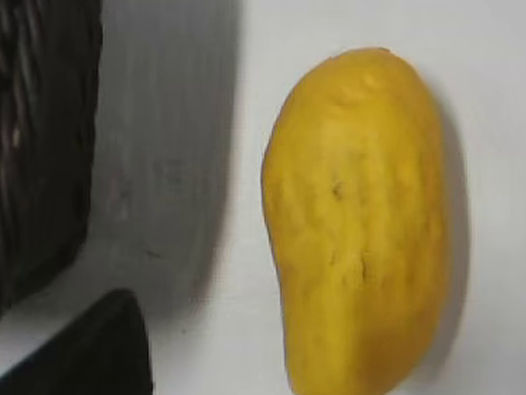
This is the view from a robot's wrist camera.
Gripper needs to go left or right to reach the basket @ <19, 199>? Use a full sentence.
The basket @ <19, 199> lies to the gripper's left.
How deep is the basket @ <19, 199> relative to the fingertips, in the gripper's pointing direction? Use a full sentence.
The fingertips would draw level with the basket @ <19, 199> after a forward move of 65 mm.
